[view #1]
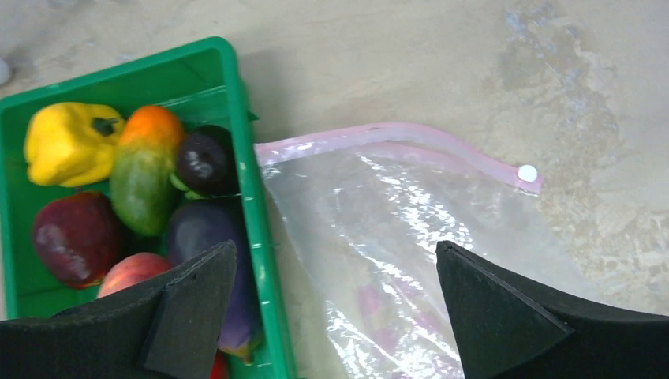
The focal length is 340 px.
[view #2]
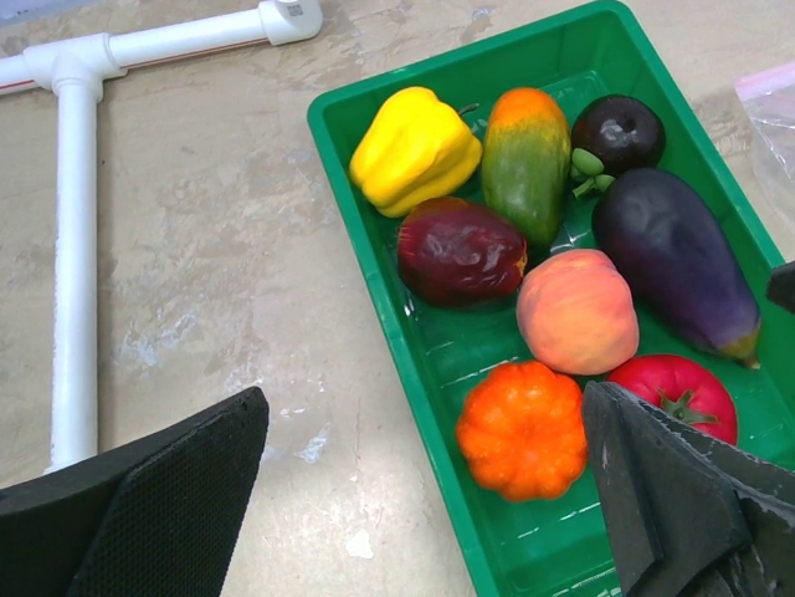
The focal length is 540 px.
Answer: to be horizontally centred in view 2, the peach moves left.
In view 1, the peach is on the left.
